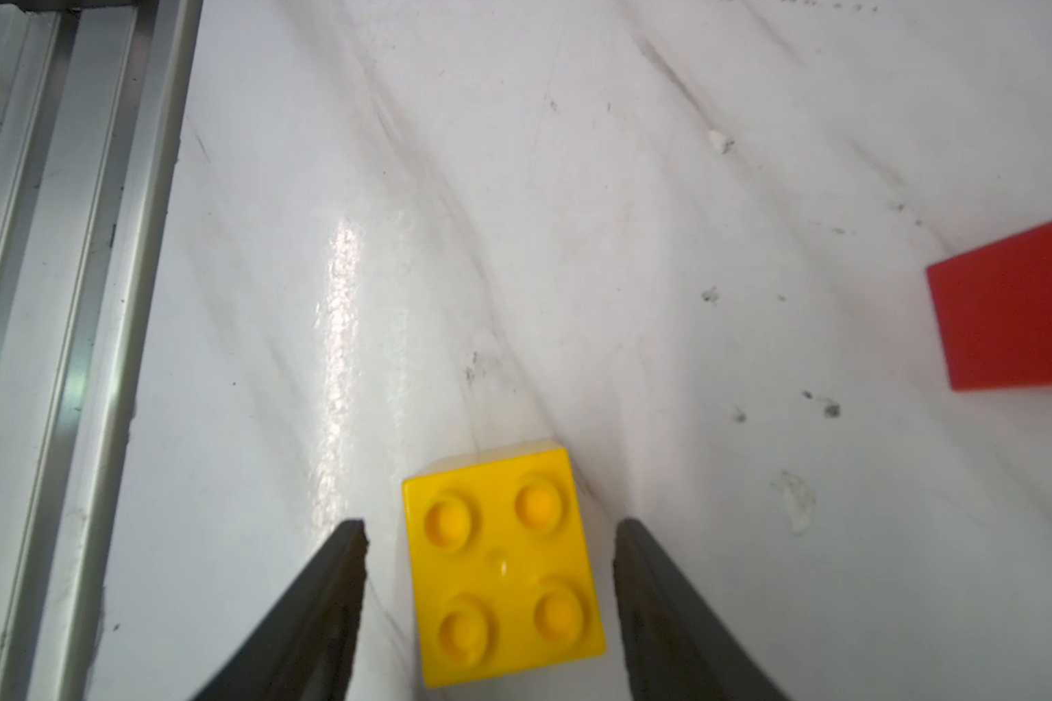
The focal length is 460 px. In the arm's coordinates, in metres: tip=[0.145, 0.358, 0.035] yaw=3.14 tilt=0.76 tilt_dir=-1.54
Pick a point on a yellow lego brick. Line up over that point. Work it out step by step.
Yellow lego brick: pixel (504, 564)
Going straight down, the gripper lands at: (490, 555)
Gap right in the image ≈ 0.003 m
Gap up in the image ≈ 0.000 m
Image right, in the arm's axes = (cos(yaw), sin(yaw)) = (cos(3.14), sin(3.14)) = (-1.000, 0.002)
Image up, in the arm's axes = (-sin(yaw), cos(yaw)) = (-0.002, -1.000)
Move = gap right × image right + gap up × image up = 0.003 × (-1.000, 0.002) + 0.000 × (-0.002, -1.000) = (-0.003, 0.000) m
Goal = tip + move = (0.145, 0.358) + (-0.003, 0.000) = (0.142, 0.358) m
Distance to move = √((-0.003)² + 0.000²) = 0.003 m
Lined up to begin with (within 0.02 m)? 0.003 < 0.02, so yes
